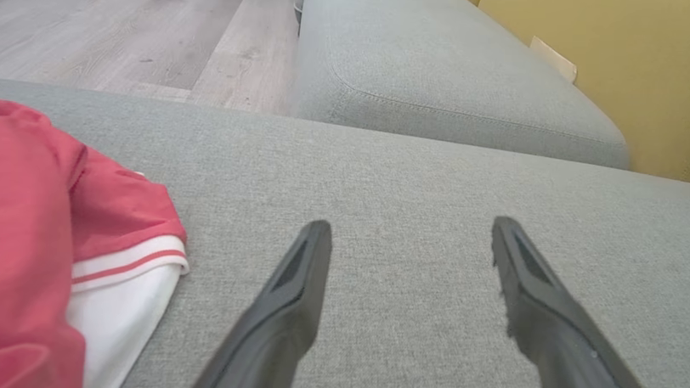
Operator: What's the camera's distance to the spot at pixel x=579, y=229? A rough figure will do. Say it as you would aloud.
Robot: Two hundred ninety-five millimetres.
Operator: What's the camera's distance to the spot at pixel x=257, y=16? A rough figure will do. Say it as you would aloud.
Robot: One thousand eight hundred forty millimetres.
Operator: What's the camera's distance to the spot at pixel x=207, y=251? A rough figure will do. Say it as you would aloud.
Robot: Two hundred twenty-one millimetres.
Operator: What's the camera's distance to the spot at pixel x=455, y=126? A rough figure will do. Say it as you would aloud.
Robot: Five hundred eighty-five millimetres.
